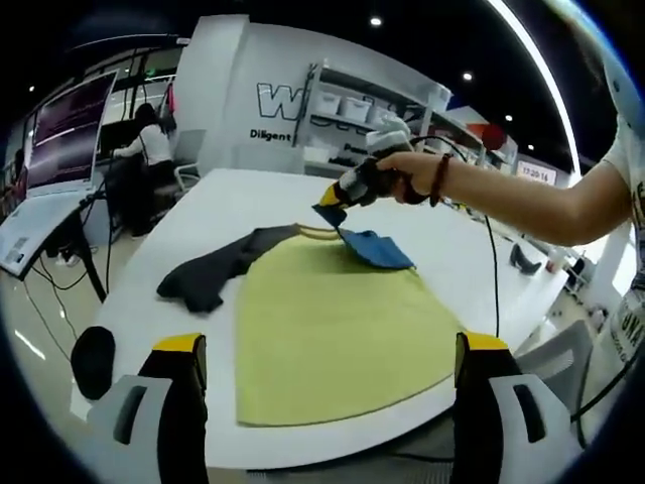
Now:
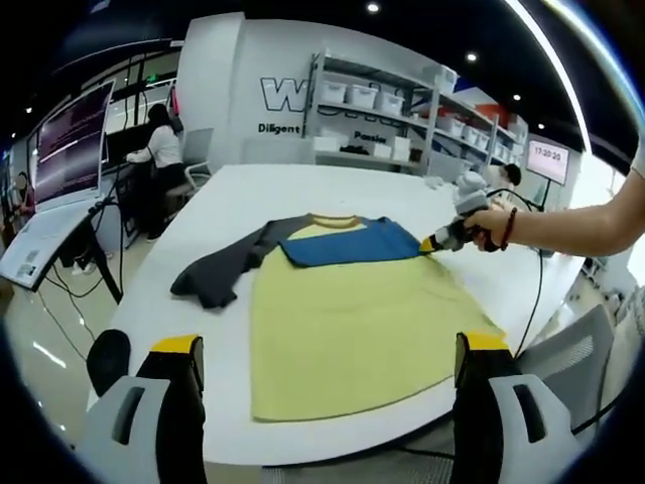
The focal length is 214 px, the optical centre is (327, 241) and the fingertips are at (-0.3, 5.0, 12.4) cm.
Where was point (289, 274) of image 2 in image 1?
[276, 281]
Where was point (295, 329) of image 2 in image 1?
[279, 336]
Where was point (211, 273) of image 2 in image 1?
[198, 277]
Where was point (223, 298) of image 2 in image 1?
[209, 303]
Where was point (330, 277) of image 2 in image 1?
[315, 286]
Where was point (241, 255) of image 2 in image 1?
[228, 261]
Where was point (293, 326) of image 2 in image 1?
[278, 333]
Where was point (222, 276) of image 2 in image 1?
[209, 281]
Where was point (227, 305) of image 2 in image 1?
[213, 309]
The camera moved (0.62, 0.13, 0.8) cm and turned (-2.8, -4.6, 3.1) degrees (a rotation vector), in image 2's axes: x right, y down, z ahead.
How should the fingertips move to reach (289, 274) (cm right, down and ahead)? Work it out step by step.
Same point in image 1: (276, 281)
Lens distortion: small
Without the rotation = (276, 281) rotated by (2.8, 4.6, -3.1) degrees = (296, 272)
Disparity in x = 296 - 289 = 7 px, too small to triangulate
Estimated depth ≈ 33.4 cm
Right of the camera = (x - centre x) · depth / focal length = (289 - 327) · 33.4 / 214 = -5.9 cm
Down from the camera = (y - centre y) · depth / focal length = (274 - 241) · 33.4 / 214 = 5.2 cm
Offset = (right, down, depth) - fingertips = (-5.9, 5.2, 33.4) - (-0.3, 5.0, 12.4) = (-5.6, 0.2, 21.0) cm
Would closing now pinch that exact spot? no
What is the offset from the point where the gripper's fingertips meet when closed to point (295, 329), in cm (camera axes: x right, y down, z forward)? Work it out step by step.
Same point in image 1: (279, 336)
Lens distortion: small
Without the rotation = (279, 336) rotated by (2.8, 4.6, -3.1) degrees = (302, 324)
Disparity in x = 302 - 295 = 7 px, too small to triangulate
Estimated depth ≈ 24.6 cm
Right of the camera ≈ -3.9 cm
Down from the camera ≈ 10.8 cm
Offset = (right, down, depth) - fingertips = (-3.9, 10.8, 24.6) - (-0.3, 5.0, 12.4) = (-3.6, 5.8, 12.2) cm
Would closing now pinch that exact spot? no
